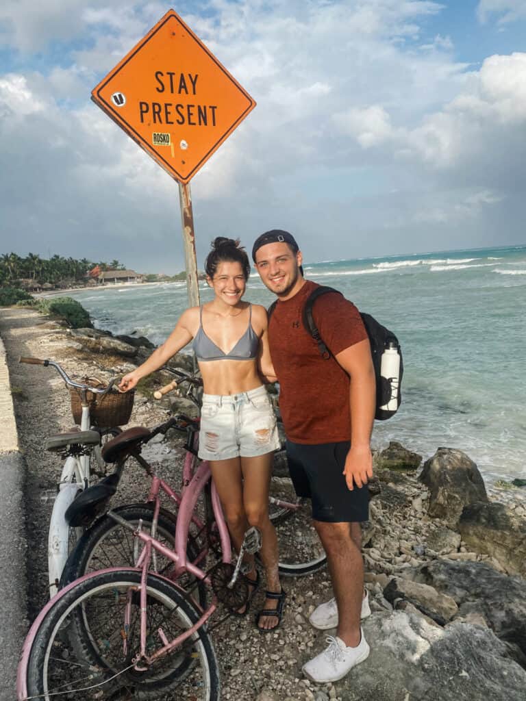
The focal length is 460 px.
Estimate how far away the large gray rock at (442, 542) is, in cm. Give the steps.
Edges: (426, 540), (461, 540)
Actual span ≈ 34.7 cm
Apparent span = 461 - 426 = 35 px
Distance from the camera = focal length × actual span / apparent span = 460 × 34.7 / 35 = 456.1 cm
